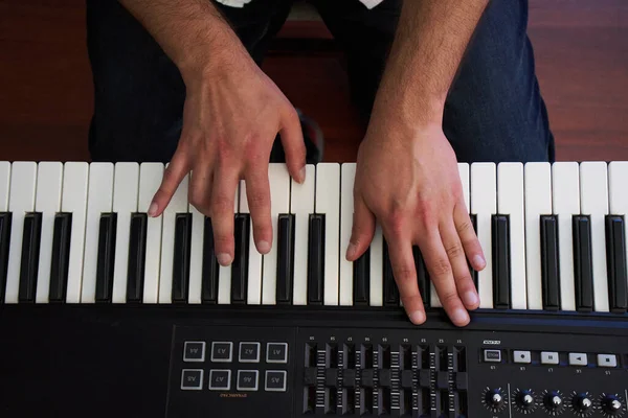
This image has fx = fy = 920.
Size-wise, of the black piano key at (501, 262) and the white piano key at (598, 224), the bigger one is the white piano key.
